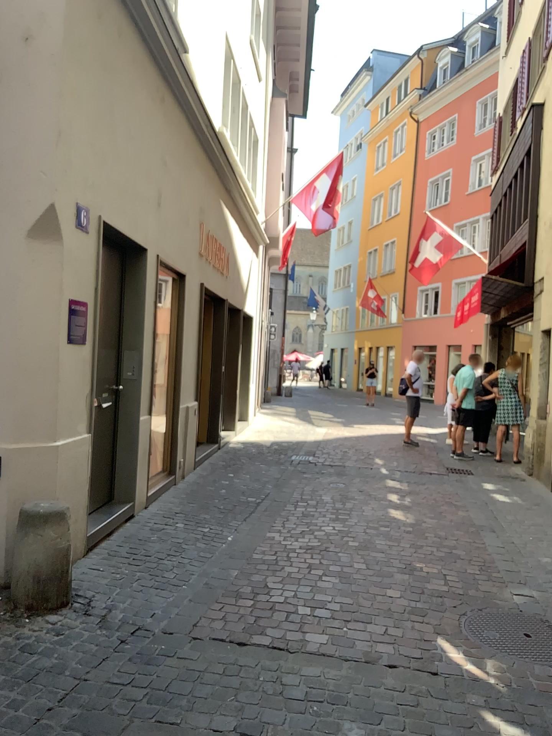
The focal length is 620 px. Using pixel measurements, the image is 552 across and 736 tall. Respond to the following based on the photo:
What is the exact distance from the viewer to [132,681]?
8.85ft

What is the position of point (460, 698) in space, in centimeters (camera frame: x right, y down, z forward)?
(80, 147, 271)

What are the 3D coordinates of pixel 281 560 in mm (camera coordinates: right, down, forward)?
(33, 1390, 4402)

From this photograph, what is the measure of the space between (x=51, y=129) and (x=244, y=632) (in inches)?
119

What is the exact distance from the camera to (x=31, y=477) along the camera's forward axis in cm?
366

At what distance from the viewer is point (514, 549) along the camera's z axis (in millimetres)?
4996

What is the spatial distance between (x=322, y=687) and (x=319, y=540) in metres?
2.21

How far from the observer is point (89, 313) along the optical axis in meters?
4.13

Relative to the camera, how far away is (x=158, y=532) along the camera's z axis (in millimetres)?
4906

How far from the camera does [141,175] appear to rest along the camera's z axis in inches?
196

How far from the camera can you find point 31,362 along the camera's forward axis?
366cm

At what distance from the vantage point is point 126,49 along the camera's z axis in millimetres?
4609

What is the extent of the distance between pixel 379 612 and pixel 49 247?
115 inches

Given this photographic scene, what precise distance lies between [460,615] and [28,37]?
4207 mm

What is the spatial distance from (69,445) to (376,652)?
2213mm

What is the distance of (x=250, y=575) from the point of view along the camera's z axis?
4074 millimetres

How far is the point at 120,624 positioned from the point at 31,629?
44 cm

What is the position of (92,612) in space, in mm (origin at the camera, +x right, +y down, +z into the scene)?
(-1008, 1342, 3357)
